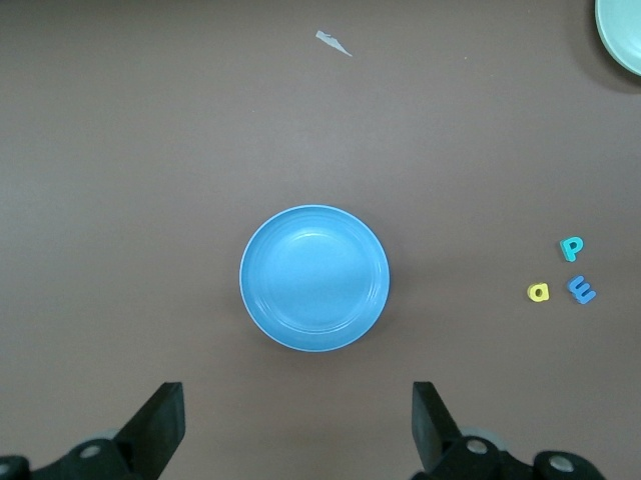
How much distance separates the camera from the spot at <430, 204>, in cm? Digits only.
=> 52.3
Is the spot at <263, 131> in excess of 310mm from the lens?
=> yes
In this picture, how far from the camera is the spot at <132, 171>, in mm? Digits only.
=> 527
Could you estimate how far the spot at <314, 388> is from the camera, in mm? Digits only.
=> 552
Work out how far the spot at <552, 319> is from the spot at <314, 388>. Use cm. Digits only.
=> 34.5
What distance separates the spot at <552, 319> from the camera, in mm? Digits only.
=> 535
